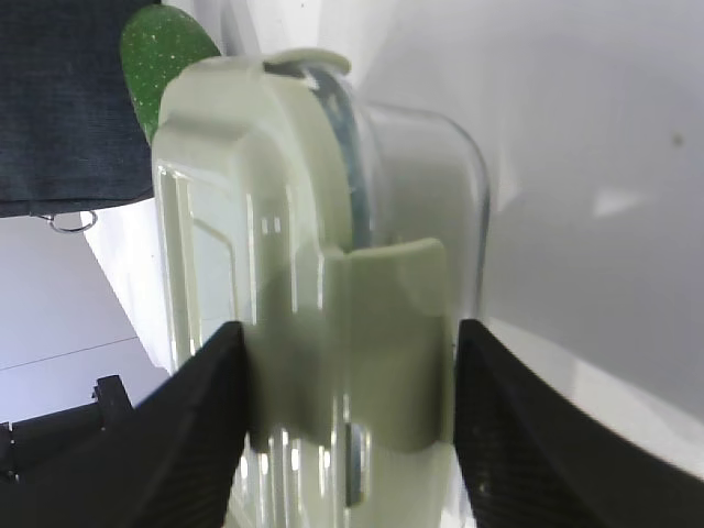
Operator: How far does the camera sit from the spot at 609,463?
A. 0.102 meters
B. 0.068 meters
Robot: B.
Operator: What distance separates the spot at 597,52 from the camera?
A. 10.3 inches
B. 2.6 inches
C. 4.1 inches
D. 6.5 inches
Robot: C.
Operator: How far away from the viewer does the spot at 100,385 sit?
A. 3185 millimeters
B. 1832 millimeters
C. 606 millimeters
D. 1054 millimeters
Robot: C.
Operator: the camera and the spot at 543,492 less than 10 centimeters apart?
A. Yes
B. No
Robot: A.
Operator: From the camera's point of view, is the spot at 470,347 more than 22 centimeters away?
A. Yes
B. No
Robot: B.
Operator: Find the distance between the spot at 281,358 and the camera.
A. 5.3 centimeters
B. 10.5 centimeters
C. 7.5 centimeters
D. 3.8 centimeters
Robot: B.
